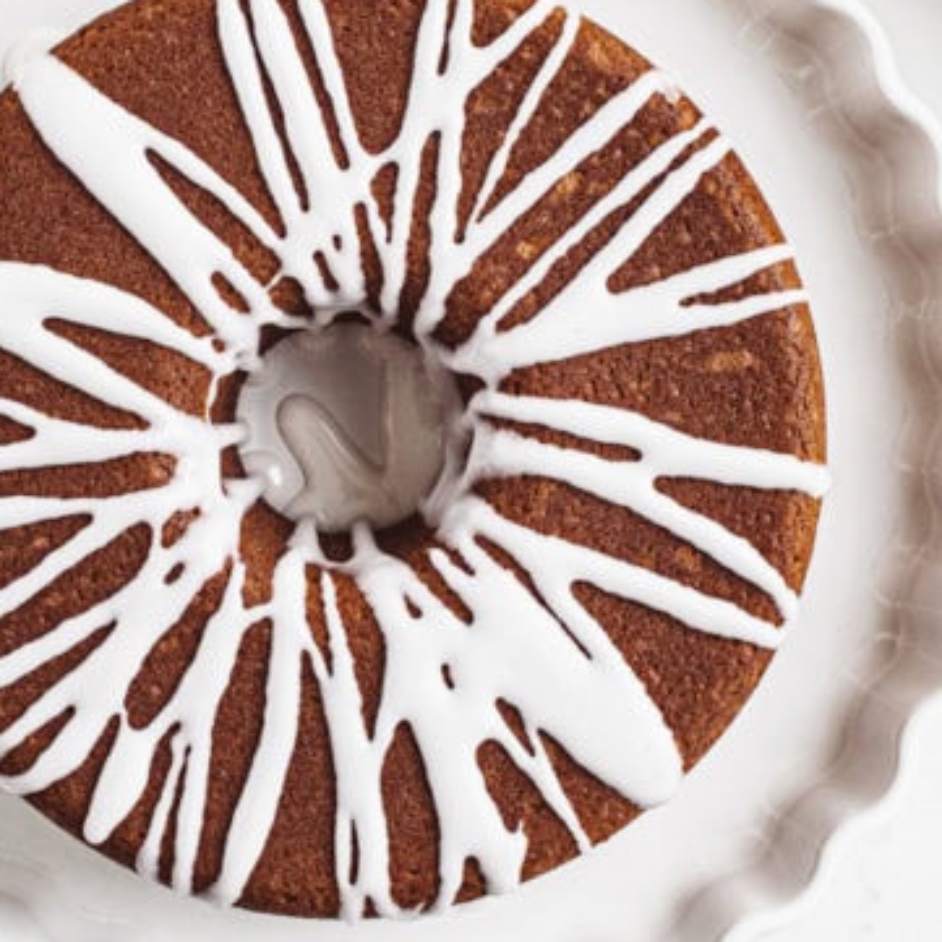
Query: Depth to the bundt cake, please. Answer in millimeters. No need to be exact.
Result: 726mm.
